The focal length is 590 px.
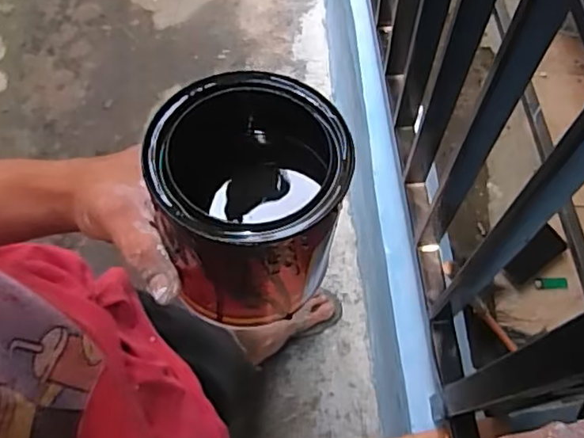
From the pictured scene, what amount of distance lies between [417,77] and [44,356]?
25.45 inches

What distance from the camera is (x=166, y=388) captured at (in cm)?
52.2

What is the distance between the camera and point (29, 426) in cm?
35.2

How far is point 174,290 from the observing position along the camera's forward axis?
0.340 meters

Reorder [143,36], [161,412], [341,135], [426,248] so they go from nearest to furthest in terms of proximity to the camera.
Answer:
[341,135]
[161,412]
[426,248]
[143,36]

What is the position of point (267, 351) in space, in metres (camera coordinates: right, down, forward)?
(-0.046, 0.285, 1.381)

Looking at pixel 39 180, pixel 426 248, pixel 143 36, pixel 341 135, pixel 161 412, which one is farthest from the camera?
pixel 143 36

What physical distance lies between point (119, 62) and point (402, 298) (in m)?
1.305

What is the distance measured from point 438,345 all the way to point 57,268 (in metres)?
0.492

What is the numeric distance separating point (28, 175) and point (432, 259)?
575 mm

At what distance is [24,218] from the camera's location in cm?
40.6

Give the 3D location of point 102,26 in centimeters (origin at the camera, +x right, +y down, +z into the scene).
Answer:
(-58.6, -61.0, 187.7)

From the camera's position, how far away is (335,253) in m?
1.537

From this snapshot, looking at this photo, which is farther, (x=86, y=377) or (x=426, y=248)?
(x=426, y=248)

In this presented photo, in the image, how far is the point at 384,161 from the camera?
100.8cm

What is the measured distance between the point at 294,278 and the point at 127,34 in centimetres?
174.9

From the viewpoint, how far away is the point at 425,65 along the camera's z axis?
83.1 cm

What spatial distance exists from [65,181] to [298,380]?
3.760ft

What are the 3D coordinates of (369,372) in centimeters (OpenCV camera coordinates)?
(18.8, 34.9, 142.1)

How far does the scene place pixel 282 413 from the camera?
143.4cm

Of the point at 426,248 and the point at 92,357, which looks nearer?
the point at 92,357

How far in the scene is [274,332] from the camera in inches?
54.25

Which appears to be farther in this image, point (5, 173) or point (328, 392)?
point (328, 392)
